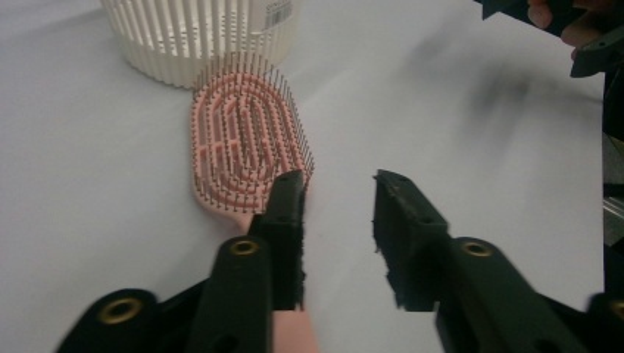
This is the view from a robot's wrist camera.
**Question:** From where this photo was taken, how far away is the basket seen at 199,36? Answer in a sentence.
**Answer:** Its depth is about 205 millimeters.

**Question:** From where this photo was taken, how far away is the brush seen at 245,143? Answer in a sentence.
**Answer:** Its depth is about 209 millimeters.

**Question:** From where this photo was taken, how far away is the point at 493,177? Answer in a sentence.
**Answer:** Its depth is about 254 millimeters.

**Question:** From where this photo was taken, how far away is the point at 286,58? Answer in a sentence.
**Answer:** Its depth is about 291 millimeters.

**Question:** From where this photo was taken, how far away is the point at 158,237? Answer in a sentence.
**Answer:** Its depth is about 176 millimeters.

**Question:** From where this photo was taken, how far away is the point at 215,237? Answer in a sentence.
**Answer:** Its depth is about 182 millimeters.

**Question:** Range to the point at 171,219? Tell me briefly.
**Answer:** About 183 millimeters.

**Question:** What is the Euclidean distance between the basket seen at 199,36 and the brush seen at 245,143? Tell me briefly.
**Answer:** Just about 75 millimeters.

